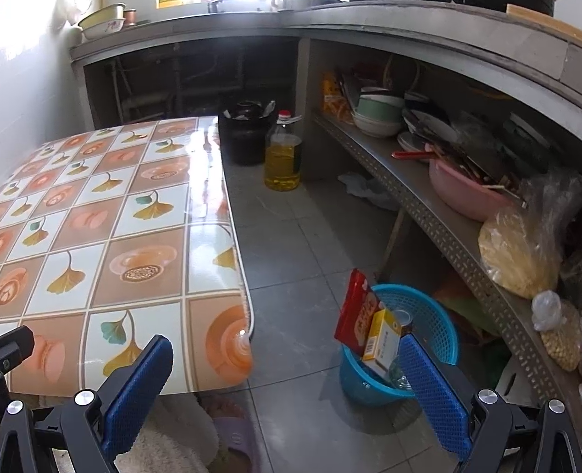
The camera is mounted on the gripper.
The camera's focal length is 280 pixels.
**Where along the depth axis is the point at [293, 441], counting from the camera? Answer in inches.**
roughly 20.7 inches

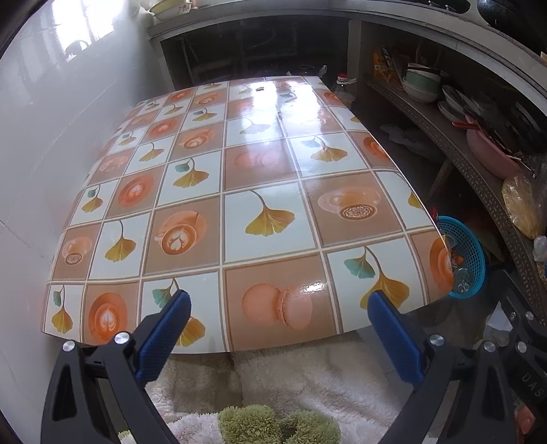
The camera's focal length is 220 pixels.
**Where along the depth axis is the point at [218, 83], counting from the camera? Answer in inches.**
roughly 21.5 inches

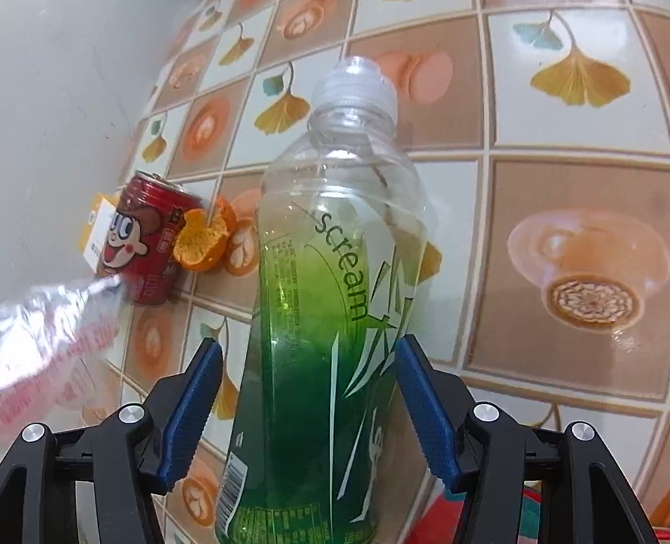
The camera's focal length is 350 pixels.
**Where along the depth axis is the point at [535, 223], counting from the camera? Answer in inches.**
roughly 5.9 inches

